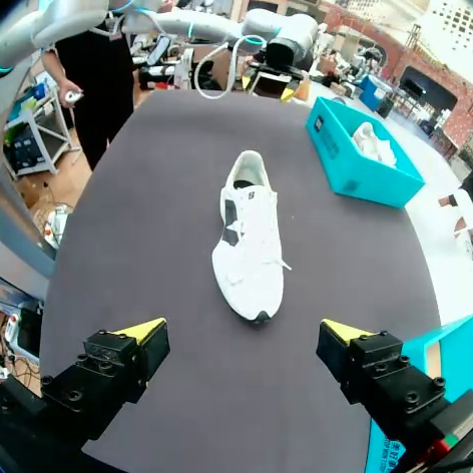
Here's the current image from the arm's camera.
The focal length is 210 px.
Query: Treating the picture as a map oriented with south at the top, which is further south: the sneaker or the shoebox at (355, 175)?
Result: the shoebox
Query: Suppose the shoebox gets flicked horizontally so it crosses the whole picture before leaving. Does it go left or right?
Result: left
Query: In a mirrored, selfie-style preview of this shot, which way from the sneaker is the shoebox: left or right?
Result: left
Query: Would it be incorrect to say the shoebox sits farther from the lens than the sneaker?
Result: no
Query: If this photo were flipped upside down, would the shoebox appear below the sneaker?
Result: yes
